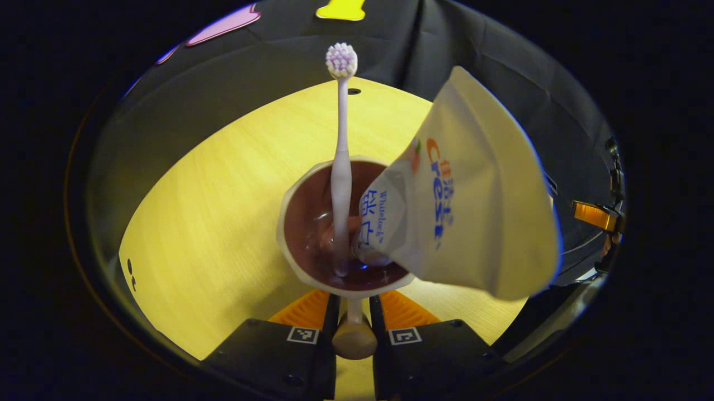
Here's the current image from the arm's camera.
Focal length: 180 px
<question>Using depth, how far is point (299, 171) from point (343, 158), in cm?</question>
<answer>Best guess: 15.8 centimetres.</answer>
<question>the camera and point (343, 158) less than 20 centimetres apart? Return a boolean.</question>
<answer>true</answer>
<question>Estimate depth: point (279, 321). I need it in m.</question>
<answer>Close to 0.068 metres.</answer>
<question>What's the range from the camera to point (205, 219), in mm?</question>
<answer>The camera is 201 millimetres from point (205, 219).</answer>
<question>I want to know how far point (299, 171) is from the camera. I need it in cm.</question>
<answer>That's 24.9 centimetres.</answer>
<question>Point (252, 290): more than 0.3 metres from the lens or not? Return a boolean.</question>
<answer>false</answer>
